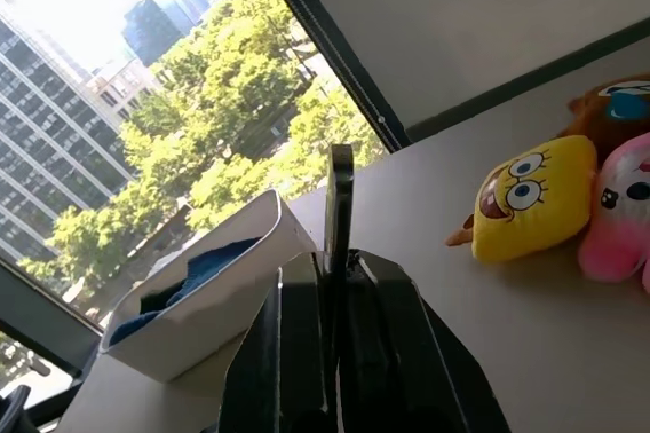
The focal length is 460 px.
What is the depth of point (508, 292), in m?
0.333
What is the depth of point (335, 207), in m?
0.070
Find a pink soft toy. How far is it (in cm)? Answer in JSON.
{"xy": [620, 243], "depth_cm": 27.2}
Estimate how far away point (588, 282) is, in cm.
29.8
